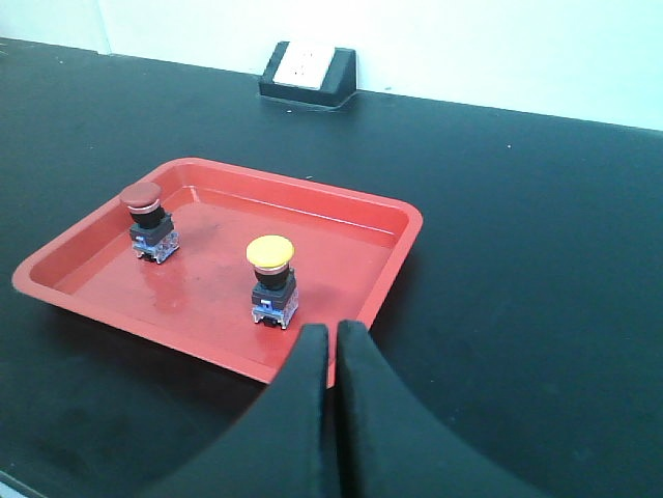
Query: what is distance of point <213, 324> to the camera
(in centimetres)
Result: approximately 45.4 centimetres
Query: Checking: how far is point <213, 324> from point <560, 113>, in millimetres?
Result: approximately 618 millimetres
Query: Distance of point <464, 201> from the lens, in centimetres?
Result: approximately 60.7 centimetres
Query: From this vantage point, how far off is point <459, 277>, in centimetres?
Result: approximately 49.8 centimetres
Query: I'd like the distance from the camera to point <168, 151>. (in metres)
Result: approximately 0.731 metres
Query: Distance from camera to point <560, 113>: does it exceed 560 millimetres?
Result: yes
